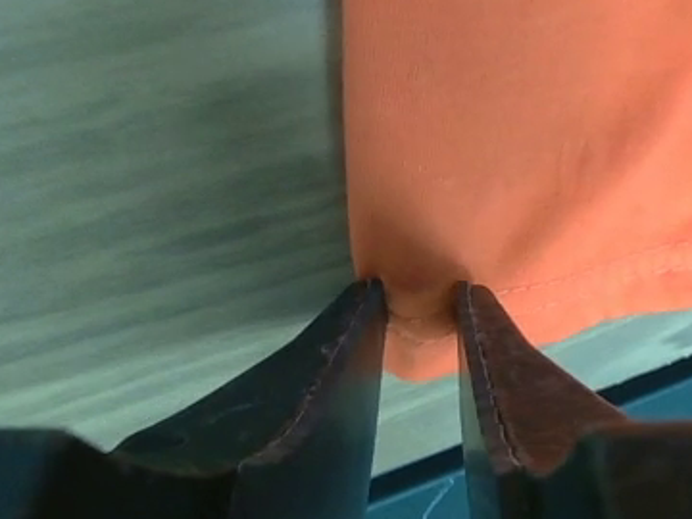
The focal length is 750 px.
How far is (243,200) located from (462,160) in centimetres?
3.8

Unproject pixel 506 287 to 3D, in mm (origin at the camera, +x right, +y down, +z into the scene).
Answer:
(34, 6, 159)

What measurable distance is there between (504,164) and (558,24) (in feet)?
0.090

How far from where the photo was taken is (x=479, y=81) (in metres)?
0.120

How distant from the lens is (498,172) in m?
0.134

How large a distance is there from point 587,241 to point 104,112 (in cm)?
10.0

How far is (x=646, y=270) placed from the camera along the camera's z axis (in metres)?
0.170

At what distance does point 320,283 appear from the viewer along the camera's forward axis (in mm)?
146

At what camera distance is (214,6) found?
0.323ft

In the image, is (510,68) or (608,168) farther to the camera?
(608,168)

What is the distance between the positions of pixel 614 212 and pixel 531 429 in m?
0.090

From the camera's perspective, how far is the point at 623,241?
0.162 meters

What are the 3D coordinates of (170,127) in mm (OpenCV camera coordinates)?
(-25, -19, 110)

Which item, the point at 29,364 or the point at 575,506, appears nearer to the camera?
the point at 575,506

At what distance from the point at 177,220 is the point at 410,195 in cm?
3.9

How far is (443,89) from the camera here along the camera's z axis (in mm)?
119

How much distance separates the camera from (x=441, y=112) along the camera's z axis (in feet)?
0.400

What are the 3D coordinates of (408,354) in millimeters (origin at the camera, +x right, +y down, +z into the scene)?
(13, 20, 160)

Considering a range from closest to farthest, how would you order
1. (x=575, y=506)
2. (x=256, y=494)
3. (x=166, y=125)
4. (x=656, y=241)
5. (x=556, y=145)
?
(x=575, y=506)
(x=256, y=494)
(x=166, y=125)
(x=556, y=145)
(x=656, y=241)

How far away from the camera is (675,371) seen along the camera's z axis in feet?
0.777

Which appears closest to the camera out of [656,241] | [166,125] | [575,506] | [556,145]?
[575,506]

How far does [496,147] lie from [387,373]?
6.8cm

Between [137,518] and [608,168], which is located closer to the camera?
[137,518]
